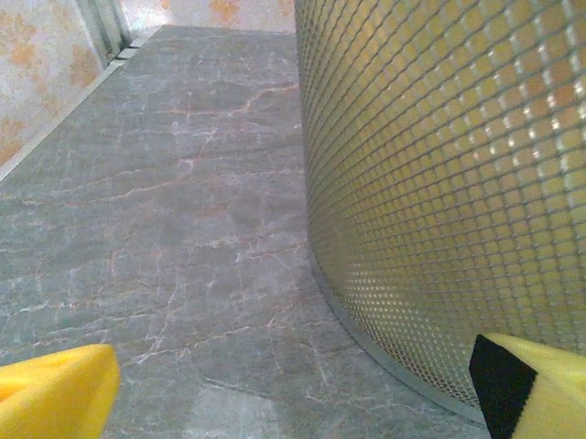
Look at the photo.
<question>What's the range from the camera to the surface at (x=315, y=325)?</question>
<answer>0.181 metres</answer>
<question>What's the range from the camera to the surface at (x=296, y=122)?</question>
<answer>0.295 metres</answer>
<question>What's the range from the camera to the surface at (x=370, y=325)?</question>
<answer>0.158 metres</answer>
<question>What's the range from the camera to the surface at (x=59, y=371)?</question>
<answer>0.075 metres</answer>
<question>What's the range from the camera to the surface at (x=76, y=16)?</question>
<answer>0.398 metres</answer>
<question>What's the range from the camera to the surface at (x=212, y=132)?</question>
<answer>0.288 metres</answer>
